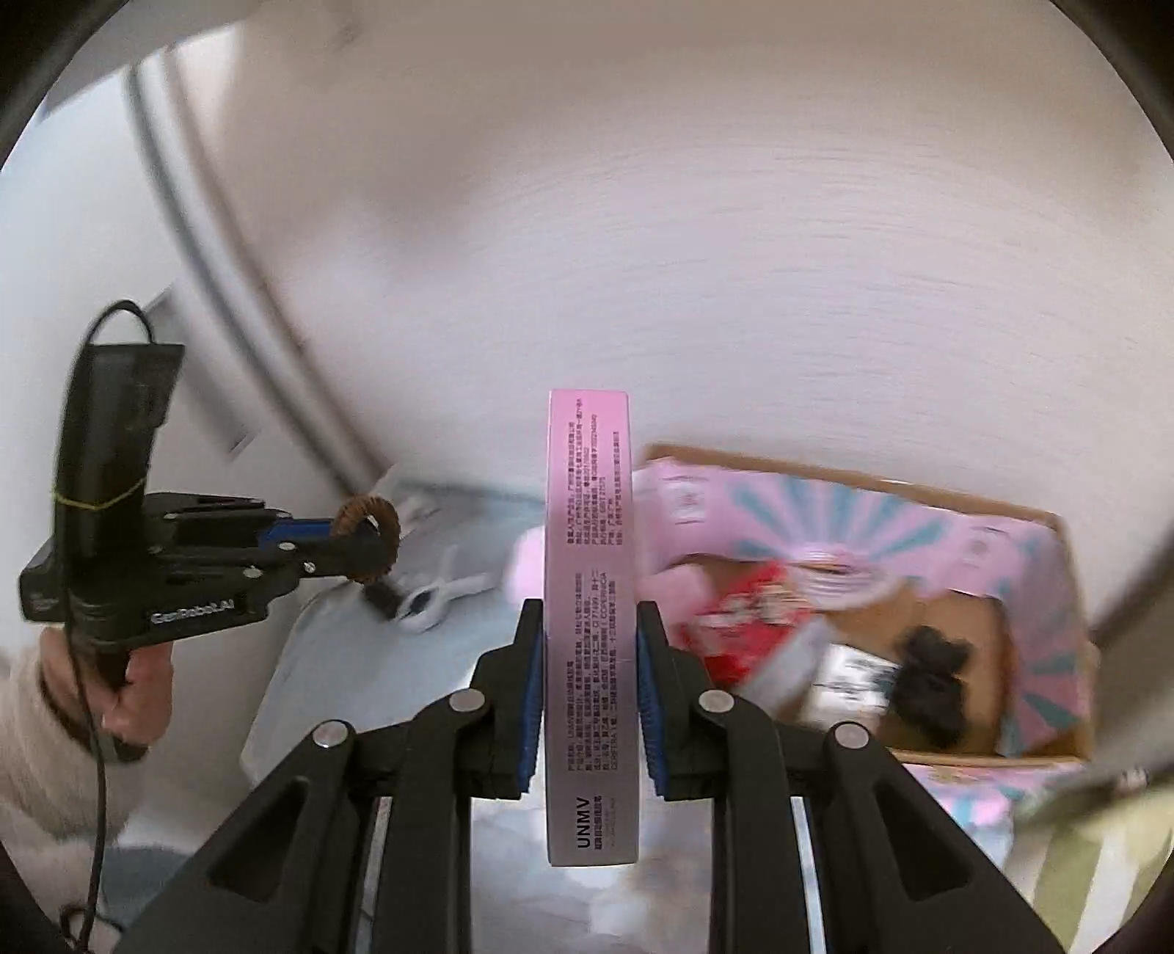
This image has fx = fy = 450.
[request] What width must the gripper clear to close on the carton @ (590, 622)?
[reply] 22 millimetres
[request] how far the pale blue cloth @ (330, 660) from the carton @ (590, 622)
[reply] 476 millimetres
